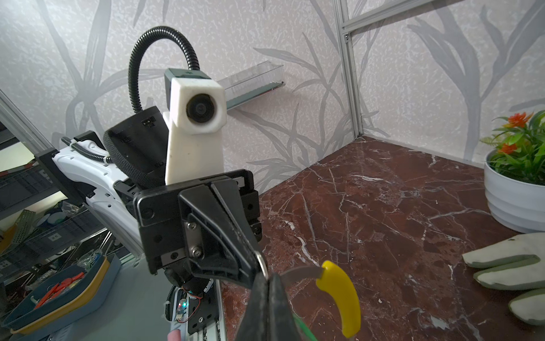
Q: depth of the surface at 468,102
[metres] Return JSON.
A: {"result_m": 0.484}
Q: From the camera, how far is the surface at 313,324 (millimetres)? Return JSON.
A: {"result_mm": 351}
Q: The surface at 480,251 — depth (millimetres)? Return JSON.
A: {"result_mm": 328}
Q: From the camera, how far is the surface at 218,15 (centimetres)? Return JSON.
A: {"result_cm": 58.7}
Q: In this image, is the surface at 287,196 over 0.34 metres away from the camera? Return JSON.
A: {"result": true}
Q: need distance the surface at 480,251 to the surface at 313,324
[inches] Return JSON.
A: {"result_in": 12.3}
